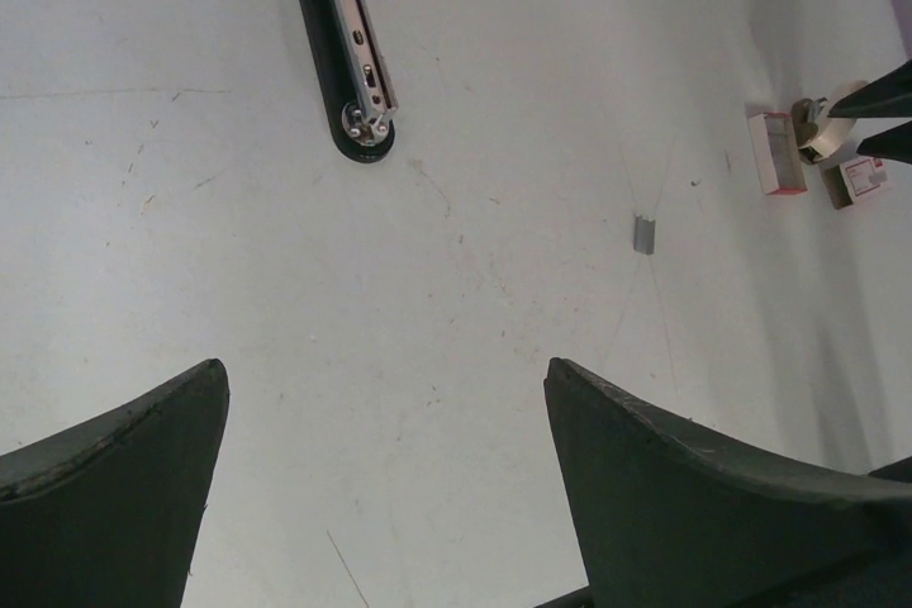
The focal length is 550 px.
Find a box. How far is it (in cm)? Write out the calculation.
Location: (782, 177)
Edges: (767, 111), (786, 194)
Span in pixels = √((786 - 767)² + (194 - 111)²) = 85 px
Actual span ≈ 7.3 cm
Depth = focal length · actual span / span in pixels = 550 · 7.3 / 85 = 47.2 cm
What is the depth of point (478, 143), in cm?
34.7
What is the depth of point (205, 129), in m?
0.28
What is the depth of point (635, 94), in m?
0.41
